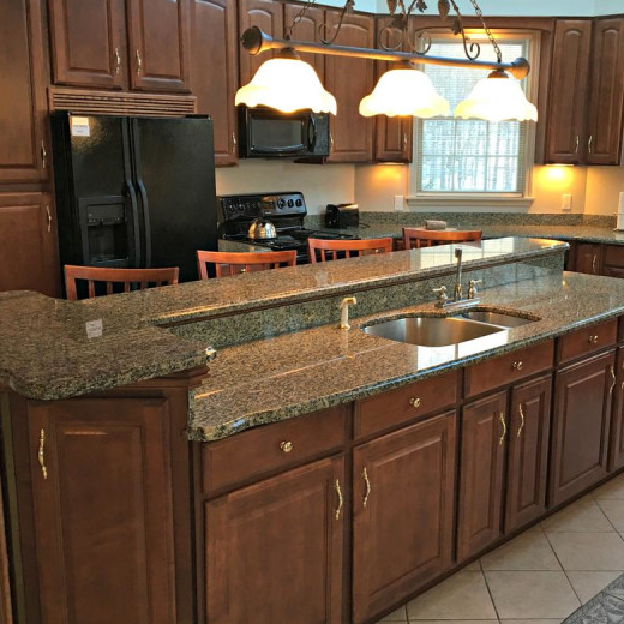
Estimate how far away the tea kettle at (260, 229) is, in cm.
529.7
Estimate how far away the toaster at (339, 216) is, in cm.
626.6
